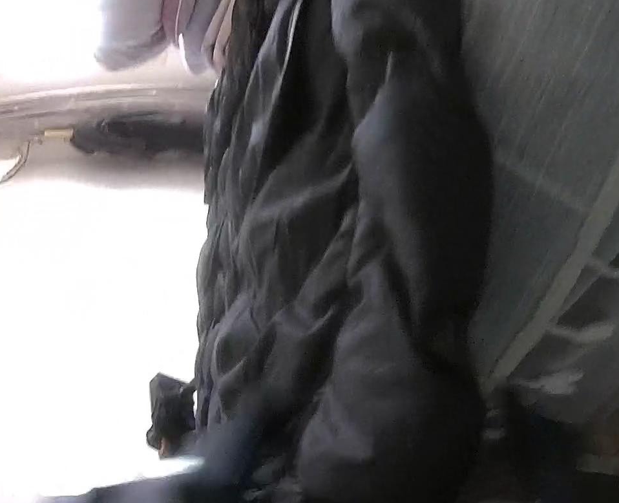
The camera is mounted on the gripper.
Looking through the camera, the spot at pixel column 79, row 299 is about 143 cm away.
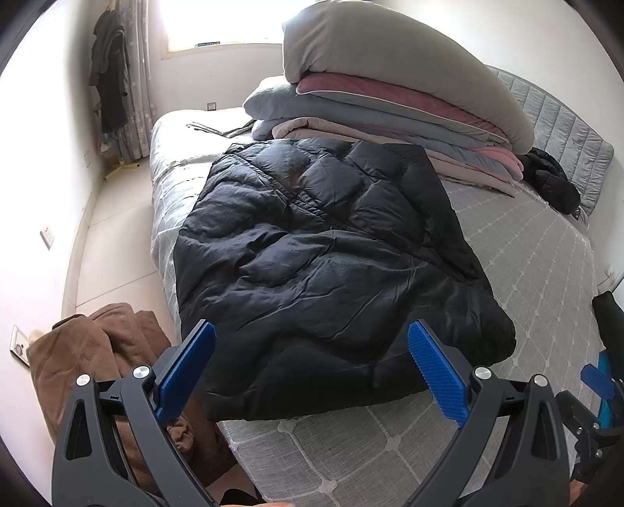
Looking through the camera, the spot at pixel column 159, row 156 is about 54 cm away.
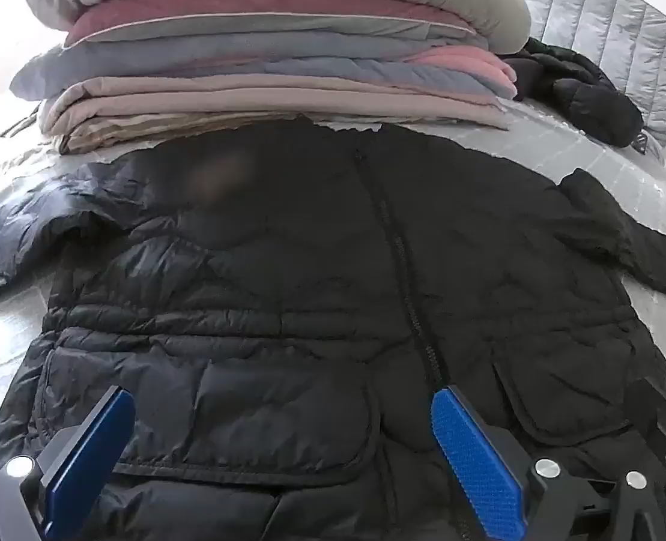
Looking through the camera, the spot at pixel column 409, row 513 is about 17 cm away.
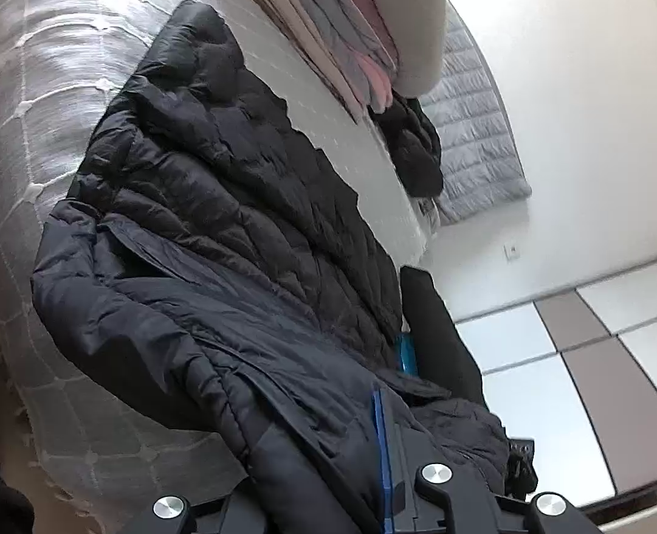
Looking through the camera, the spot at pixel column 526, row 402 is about 139 cm away.
